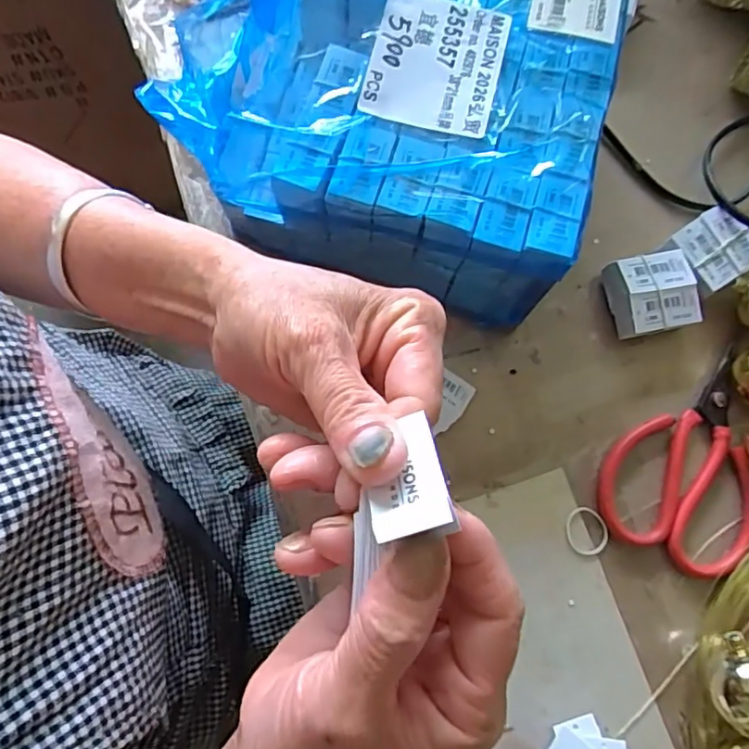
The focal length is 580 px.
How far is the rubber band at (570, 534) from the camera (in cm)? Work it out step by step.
Endpoints: (586, 506), (586, 557)
Actual span ≈ 2.6 cm
Apparent span = 557 − 506 = 51 px
Depth = focal length × actual span ÷ apparent span = 580 × 2.6 ÷ 51 = 29.6 cm
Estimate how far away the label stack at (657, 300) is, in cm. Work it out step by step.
Endpoints: (605, 301), (697, 281)
Actual span ≈ 5.1 cm
Apparent span = √((697 − 605)² + (301 − 281)²) = 94 px
Depth = focal length × actual span ÷ apparent span = 580 × 5.1 ÷ 94 = 31.5 cm
